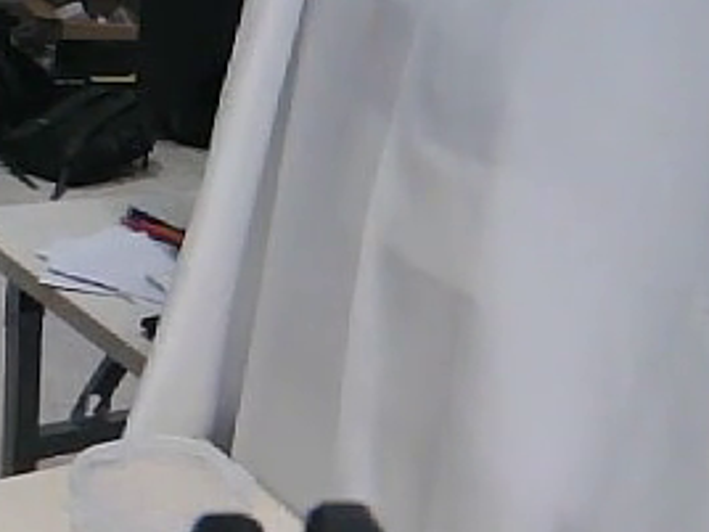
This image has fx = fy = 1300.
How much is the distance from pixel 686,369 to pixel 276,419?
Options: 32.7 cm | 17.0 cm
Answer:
32.7 cm
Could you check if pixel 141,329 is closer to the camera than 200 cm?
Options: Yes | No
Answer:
Yes
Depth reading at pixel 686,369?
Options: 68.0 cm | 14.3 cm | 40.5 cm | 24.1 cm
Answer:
68.0 cm
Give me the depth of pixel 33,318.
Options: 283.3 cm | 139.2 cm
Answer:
139.2 cm
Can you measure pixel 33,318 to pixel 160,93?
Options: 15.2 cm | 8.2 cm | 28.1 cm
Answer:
28.1 cm
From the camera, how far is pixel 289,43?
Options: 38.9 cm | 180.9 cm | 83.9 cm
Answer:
83.9 cm
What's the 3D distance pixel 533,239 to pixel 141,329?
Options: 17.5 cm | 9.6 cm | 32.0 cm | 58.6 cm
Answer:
58.6 cm
